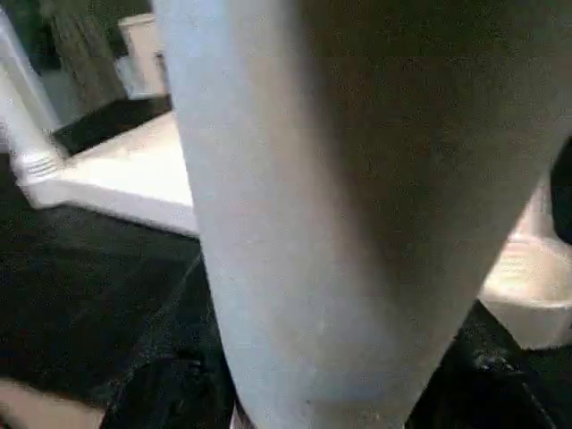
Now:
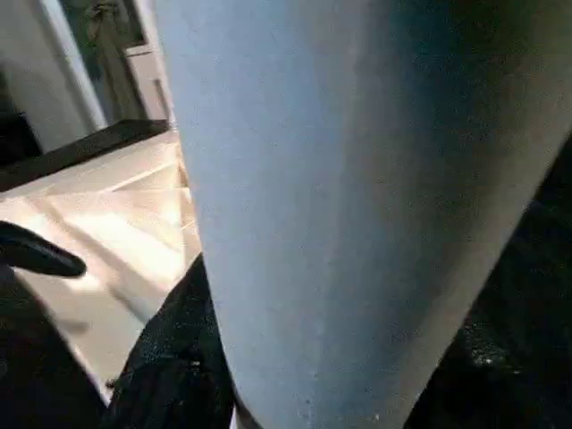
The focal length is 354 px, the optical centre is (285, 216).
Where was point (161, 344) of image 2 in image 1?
on the gripper
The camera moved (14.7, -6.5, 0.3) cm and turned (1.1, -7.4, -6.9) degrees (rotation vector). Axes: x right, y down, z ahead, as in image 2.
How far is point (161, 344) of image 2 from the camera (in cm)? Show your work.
Same point in image 1: it moves with the camera, so can't triangulate
Depth by eye ≈ 7.1 cm
